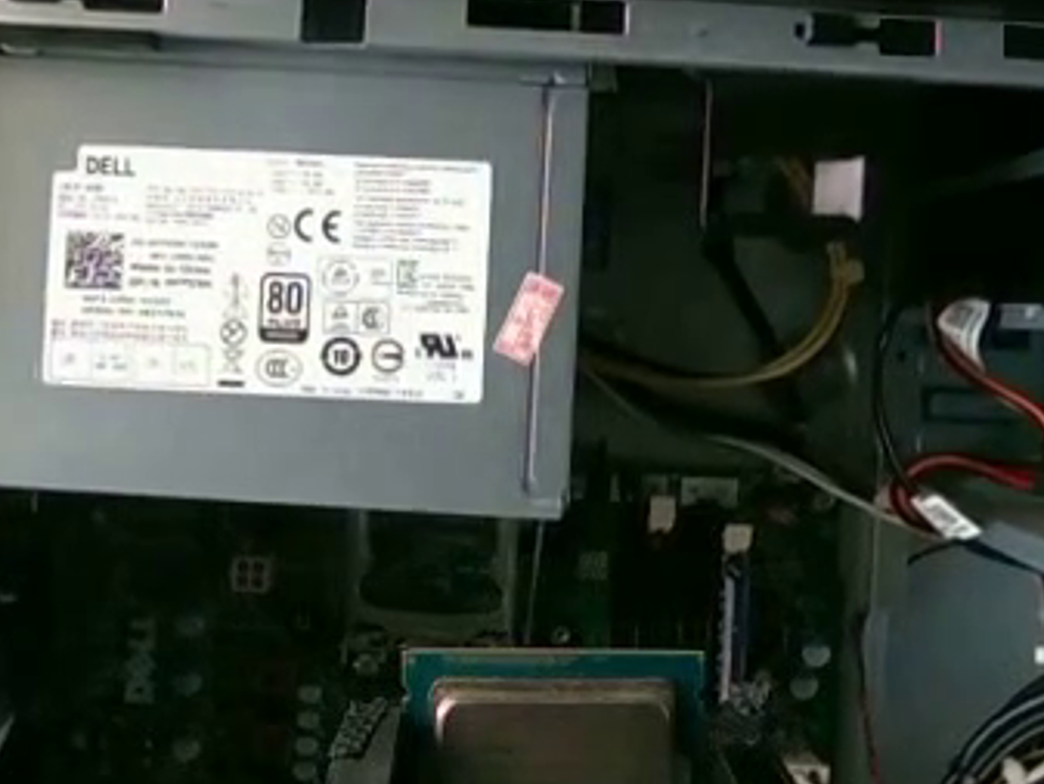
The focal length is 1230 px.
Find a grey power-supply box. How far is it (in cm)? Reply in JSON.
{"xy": [218, 277], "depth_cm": 21.6}
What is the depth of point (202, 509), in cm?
35.5
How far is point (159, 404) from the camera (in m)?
0.216
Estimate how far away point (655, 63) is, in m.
0.210
